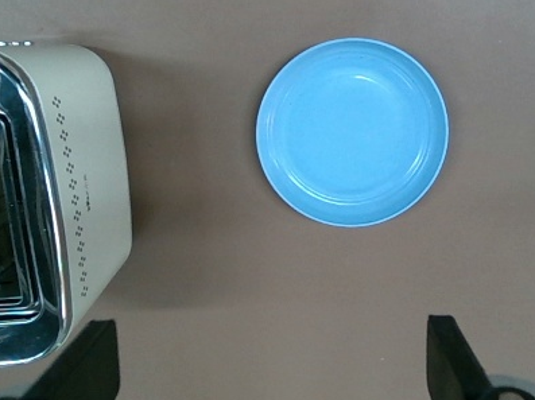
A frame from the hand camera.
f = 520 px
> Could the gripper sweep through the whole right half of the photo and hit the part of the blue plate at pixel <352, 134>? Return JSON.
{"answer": "yes"}
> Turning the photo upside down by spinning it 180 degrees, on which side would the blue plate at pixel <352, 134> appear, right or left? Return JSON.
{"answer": "left"}
